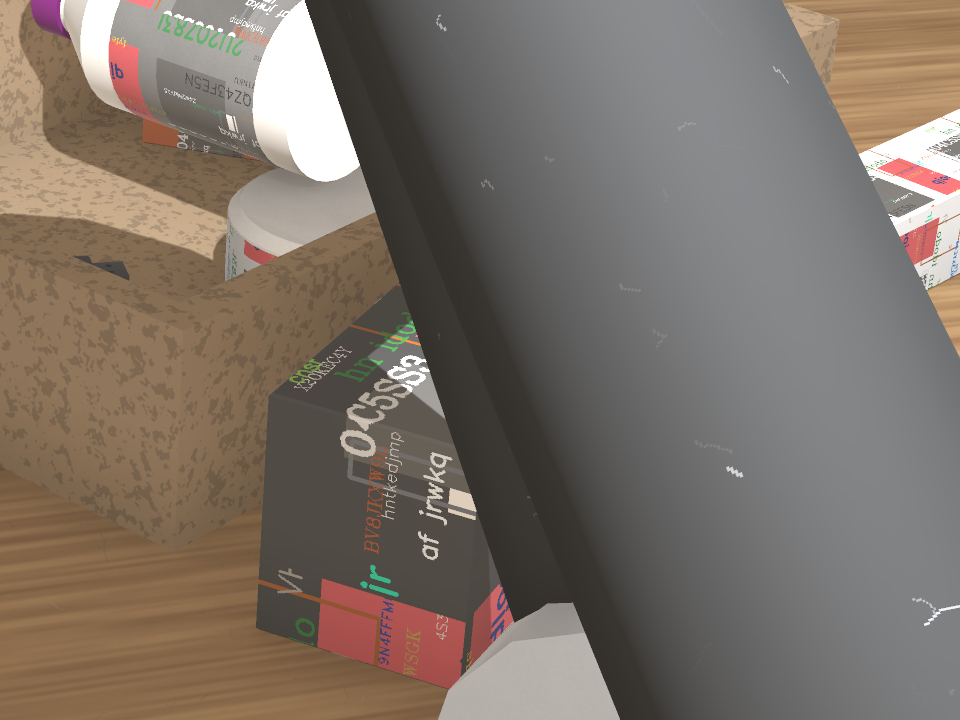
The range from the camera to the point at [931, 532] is 41.8 cm.
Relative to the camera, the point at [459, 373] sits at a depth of 58.5 cm.
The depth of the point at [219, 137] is 101.6 cm.
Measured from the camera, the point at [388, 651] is 81.0 cm away.
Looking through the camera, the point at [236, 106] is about 99.6 cm away.
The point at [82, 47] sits 103.3 cm from the camera.
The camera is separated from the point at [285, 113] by 98.4 cm.
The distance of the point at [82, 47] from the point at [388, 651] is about 32.0 cm.
